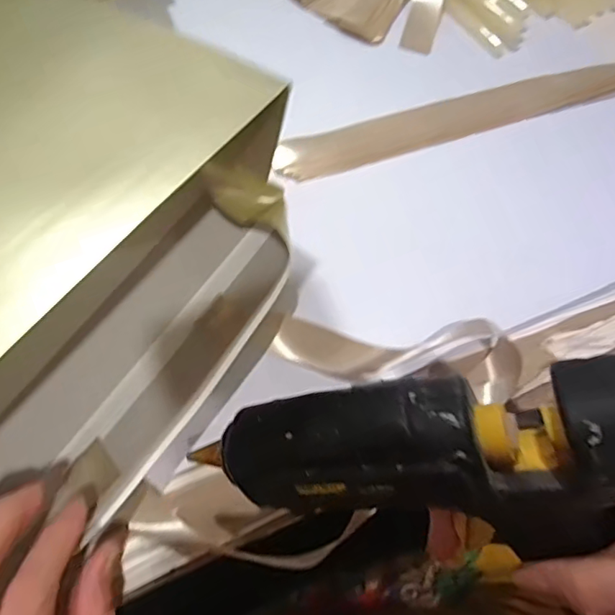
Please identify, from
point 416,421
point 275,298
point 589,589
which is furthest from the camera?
point 275,298

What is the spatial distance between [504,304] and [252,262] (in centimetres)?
16.9

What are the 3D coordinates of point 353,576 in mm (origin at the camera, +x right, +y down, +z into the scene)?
(28, 180, 410)

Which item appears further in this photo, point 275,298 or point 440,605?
point 440,605

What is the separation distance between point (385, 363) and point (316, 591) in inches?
7.08

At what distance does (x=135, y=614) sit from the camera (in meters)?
0.391

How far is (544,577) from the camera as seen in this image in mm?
234

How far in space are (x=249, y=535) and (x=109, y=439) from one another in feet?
0.297

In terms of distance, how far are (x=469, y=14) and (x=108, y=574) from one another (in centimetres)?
47.8

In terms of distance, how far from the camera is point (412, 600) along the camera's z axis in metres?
0.398

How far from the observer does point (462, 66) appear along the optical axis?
1.454ft

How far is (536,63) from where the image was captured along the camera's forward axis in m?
0.441

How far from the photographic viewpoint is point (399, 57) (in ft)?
1.446

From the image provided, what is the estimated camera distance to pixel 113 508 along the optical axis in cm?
27.8

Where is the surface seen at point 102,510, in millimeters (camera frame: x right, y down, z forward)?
(-104, 98, 277)

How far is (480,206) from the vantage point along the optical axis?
0.382 m

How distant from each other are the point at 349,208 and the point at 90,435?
22.2 centimetres

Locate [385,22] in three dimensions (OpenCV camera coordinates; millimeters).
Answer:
(66, -244, 432)

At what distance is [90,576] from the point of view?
0.800 feet

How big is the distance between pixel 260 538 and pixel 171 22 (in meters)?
0.397

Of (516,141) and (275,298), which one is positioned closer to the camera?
(275,298)

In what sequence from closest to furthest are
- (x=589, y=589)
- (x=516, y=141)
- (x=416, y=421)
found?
(x=416, y=421)
(x=589, y=589)
(x=516, y=141)
